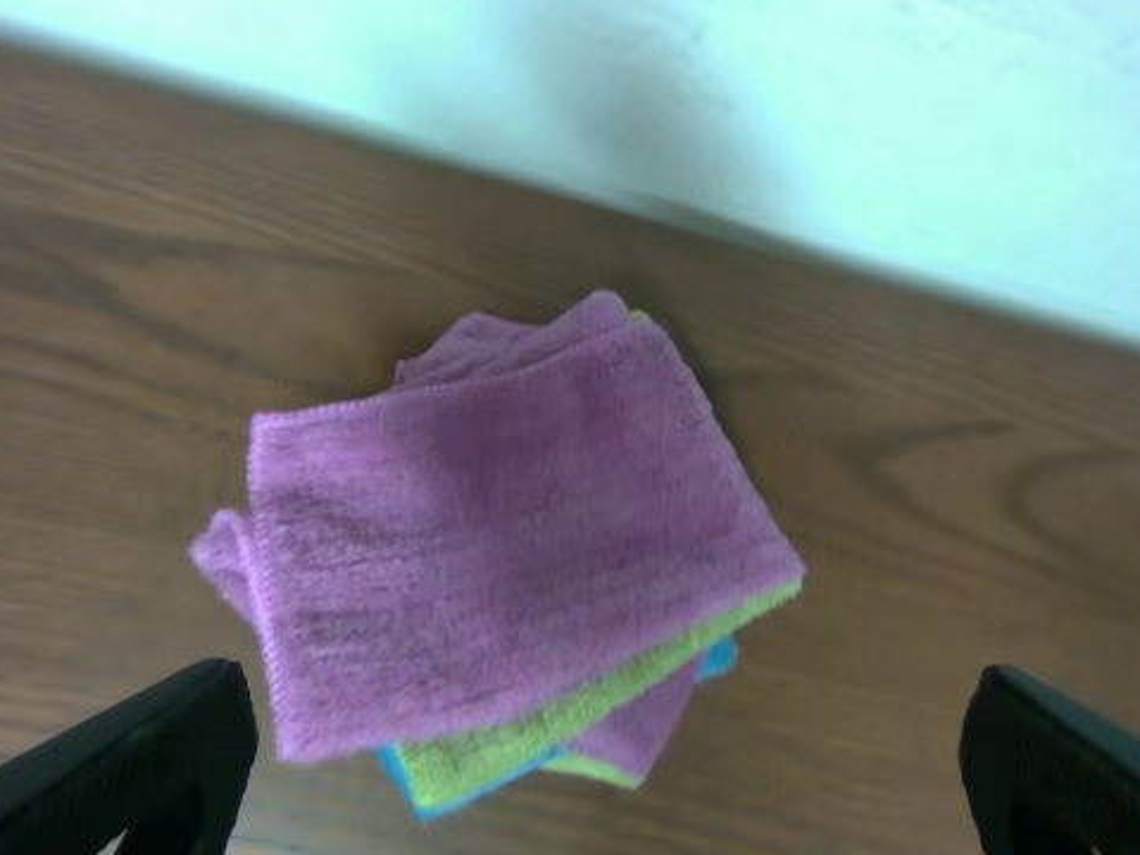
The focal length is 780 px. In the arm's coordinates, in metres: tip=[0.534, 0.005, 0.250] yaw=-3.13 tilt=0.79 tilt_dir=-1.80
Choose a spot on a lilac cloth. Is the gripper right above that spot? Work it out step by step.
Lilac cloth: at (503, 534)
Spot straight below the gripper: (484, 681)
Gap right in the picture ≈ 0.005 m
Gap up in the picture ≈ 0.044 m
Picture right, in the arm's axes = (cos(yaw), sin(yaw)) = (cos(-3.13), sin(-3.13)) = (-1.000, -0.012)
Picture up, in the arm's axes = (-sin(yaw), cos(yaw)) = (0.012, -1.000)
Move = gap right × picture right + gap up × picture up = 0.005 × (-1.000, -0.012) + 0.044 × (0.012, -1.000) = (-0.004, -0.044) m
New position = tip + move = (0.534, 0.005) + (-0.004, -0.044) = (0.530, -0.039) m
Length of the move = √((-0.004)² + (-0.044)²) = 0.044 m
Lined up (within 0.02 m)? 0.044 ≥ 0.02, so no
